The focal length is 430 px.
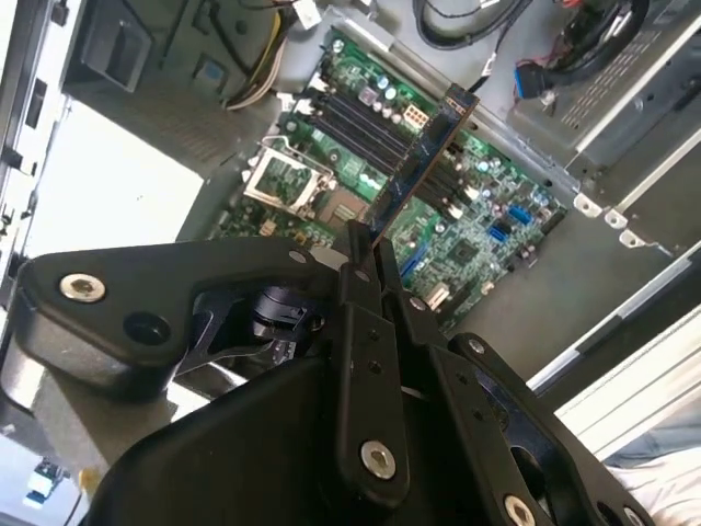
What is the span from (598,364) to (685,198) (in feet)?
0.400

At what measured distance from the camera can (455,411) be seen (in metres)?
0.079

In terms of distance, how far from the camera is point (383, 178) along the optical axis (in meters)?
0.375

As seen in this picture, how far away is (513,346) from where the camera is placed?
35.1cm

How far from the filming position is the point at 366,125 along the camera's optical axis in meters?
0.349

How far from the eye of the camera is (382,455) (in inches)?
2.53

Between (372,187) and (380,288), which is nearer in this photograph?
(380,288)

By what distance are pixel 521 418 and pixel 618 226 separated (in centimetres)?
17.9

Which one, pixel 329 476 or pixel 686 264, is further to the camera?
pixel 686 264

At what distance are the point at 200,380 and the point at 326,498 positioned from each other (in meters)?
0.275

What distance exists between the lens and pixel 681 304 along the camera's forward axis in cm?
23.5

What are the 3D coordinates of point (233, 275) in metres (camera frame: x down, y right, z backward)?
(0.003, -0.024, -0.091)

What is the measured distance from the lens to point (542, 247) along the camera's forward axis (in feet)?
1.268

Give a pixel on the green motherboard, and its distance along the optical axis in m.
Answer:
[482,219], 0.387 m

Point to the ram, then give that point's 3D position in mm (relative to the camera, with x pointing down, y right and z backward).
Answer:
(422, 164), at (-32, 24, -142)

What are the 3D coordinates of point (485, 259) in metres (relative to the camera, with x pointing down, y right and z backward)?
(-0.003, 0.127, -0.405)

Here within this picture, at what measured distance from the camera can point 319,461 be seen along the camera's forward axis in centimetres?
6.5

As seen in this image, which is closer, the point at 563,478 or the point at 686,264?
the point at 563,478

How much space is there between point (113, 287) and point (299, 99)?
0.305 meters
